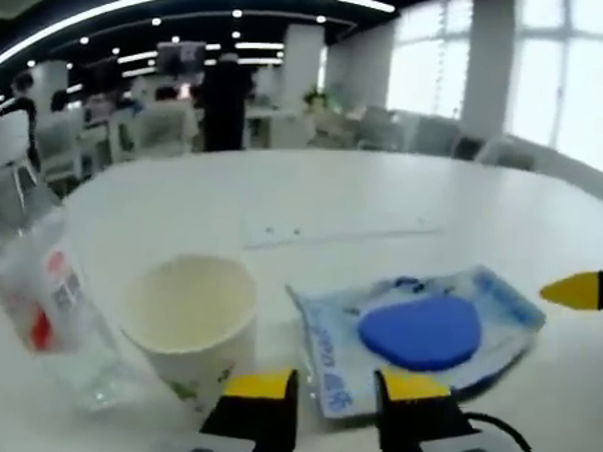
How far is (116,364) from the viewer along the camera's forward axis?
0.158m

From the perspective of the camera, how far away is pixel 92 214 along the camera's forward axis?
409 mm

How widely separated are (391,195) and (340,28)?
5.887 meters

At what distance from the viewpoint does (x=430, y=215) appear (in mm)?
433

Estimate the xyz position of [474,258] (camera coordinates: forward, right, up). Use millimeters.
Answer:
(308, 217, -37)

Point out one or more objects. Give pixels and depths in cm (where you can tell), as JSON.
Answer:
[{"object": "white table", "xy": [455, 204], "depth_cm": 49.3}, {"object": "blue disc", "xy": [420, 332], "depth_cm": 18.6}, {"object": "clear plastic bottle", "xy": [54, 302]}, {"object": "paper cup", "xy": [190, 315]}]

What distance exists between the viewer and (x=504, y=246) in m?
0.342

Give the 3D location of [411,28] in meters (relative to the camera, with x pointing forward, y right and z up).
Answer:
(3.179, 1.483, 2.944)

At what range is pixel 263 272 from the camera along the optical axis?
273 mm

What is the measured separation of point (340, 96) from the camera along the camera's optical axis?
5.617 metres

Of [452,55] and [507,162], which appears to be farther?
[452,55]

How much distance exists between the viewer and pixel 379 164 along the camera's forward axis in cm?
75.7

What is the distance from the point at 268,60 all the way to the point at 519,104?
16.548 ft

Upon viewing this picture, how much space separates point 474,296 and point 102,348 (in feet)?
1.080

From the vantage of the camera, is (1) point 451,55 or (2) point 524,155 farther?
(1) point 451,55

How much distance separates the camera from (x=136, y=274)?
261 mm

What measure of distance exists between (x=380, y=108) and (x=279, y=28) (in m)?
3.939

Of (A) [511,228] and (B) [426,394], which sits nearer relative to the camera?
(B) [426,394]
